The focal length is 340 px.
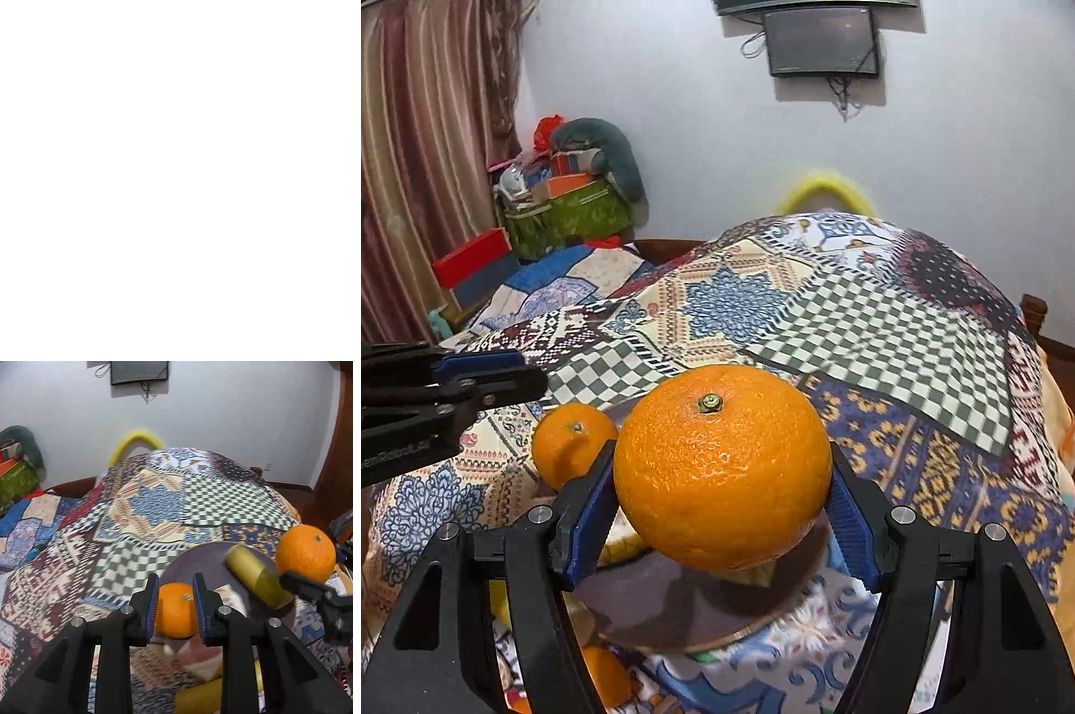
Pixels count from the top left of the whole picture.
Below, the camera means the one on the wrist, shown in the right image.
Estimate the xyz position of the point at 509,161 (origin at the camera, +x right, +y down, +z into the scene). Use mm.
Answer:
(-1173, -1109, 1419)

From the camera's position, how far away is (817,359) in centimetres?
30.9

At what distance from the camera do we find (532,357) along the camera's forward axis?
0.328 m

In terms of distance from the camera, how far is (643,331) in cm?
34.9

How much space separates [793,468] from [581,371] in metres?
0.263

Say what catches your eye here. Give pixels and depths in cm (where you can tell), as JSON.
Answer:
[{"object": "dark round plate", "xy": [685, 604], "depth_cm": 14.3}, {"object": "small orange", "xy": [608, 676]}]

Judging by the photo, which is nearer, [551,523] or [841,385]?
[551,523]

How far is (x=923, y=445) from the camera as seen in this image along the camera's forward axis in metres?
0.214

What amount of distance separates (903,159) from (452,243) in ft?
6.845

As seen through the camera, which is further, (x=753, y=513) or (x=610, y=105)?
(x=610, y=105)

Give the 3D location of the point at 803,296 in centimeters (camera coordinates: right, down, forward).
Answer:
(10.1, -7.2, 39.3)

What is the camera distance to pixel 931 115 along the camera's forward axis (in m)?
0.772

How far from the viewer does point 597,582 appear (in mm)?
157

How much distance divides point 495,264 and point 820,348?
1.087m

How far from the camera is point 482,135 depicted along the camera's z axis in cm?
123.4

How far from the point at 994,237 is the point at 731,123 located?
44.23 inches

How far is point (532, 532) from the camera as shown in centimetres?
6.5

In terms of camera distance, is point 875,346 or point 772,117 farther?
point 772,117
